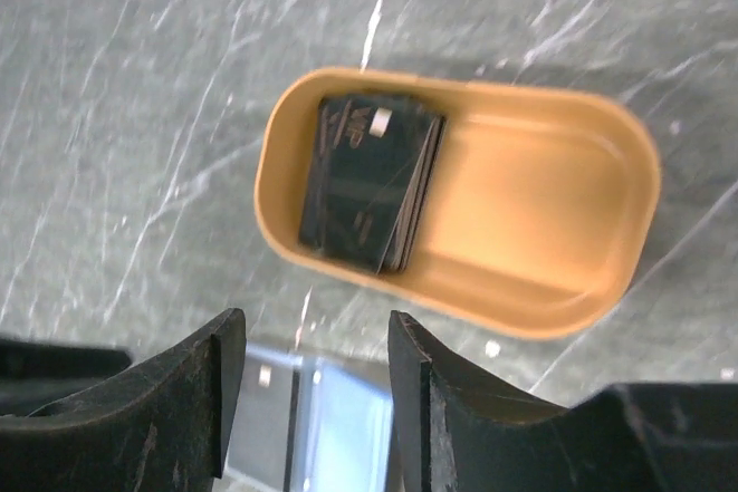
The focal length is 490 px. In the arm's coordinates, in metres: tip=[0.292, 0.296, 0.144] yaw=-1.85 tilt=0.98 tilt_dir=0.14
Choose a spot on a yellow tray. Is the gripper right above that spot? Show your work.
Yellow tray: at (544, 187)
Spot straight below the gripper: (437, 298)
Offset right in the image ≈ 0.047 m
Offset up in the image ≈ 0.054 m
Image right, in the arm's axes = (cos(yaw), sin(yaw)) = (cos(-1.85), sin(-1.85)) = (-0.276, -0.961)
Image up, in the arm's axes = (-sin(yaw), cos(yaw)) = (0.961, -0.276)
Move = offset right * image right + offset up * image up = 0.047 * (-0.276, -0.961) + 0.054 * (0.961, -0.276) = (0.039, -0.060) m
New position = tip + move = (0.292, 0.296) + (0.039, -0.060) = (0.331, 0.236) m
Distance to move = sqrt(0.039^2 + (-0.060)^2) = 0.072 m
Lined up (within 0.02 m)? 0.072 >= 0.02, so no
